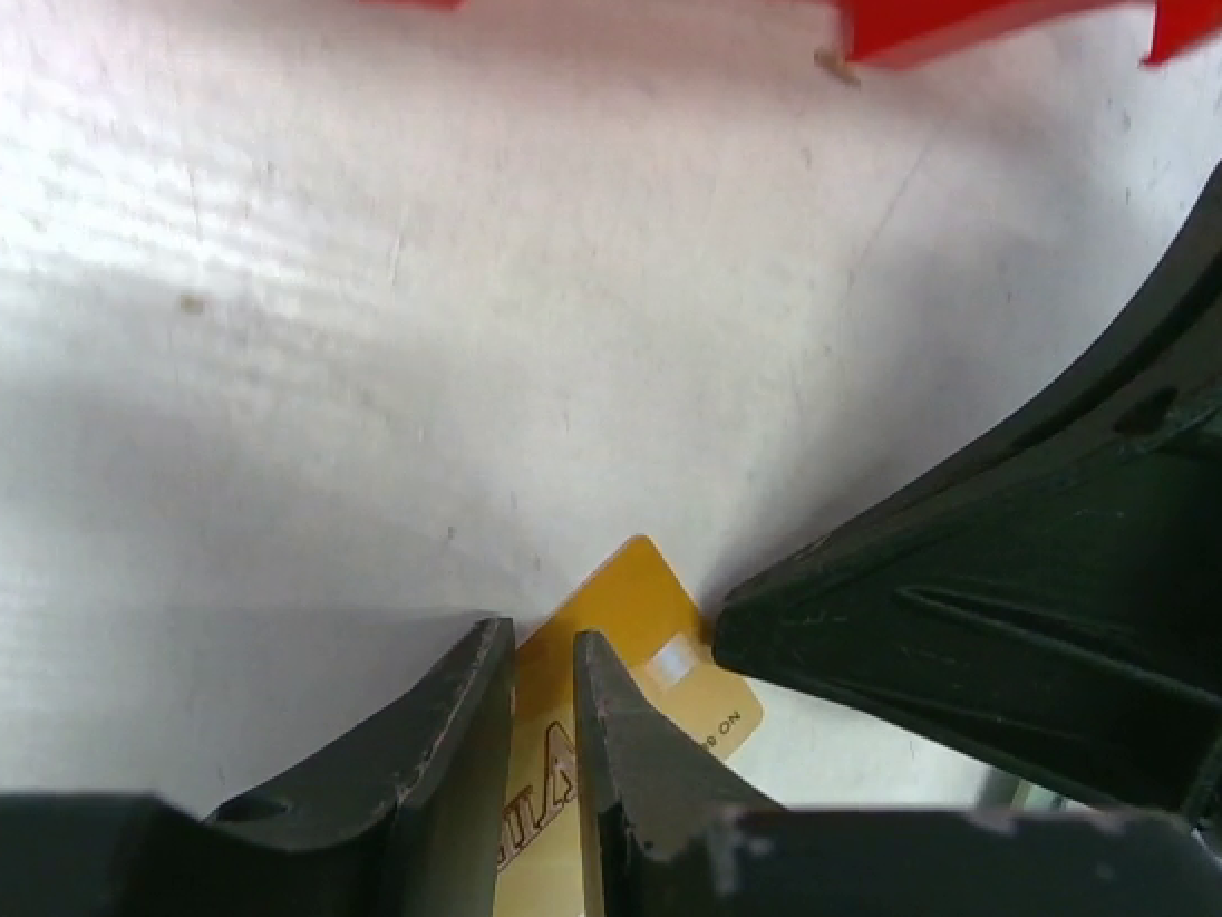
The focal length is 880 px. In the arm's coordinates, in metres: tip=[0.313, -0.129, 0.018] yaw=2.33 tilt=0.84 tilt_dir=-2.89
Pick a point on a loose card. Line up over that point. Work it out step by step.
Loose card: pixel (681, 661)
Where the gripper would land: (522, 636)
Gap right in the image: about 0.034 m
Gap up in the image: about -0.009 m
Image right, in the arm's axes = (cos(yaw), sin(yaw)) = (cos(2.33), sin(2.33)) = (-0.688, 0.725)
Image up, in the arm's axes = (-sin(yaw), cos(yaw)) = (-0.725, -0.688)
Move = gap right * image right + gap up * image up = 0.034 * (-0.688, 0.725) + (-0.009) * (-0.725, -0.688) = (-0.017, 0.031) m
New position = tip + move = (0.313, -0.129) + (-0.017, 0.031) = (0.296, -0.098) m
Distance to move = sqrt((-0.017)^2 + 0.031^2) = 0.035 m
Lined up before the move (within 0.02 m)? 0.035 >= 0.02, so no
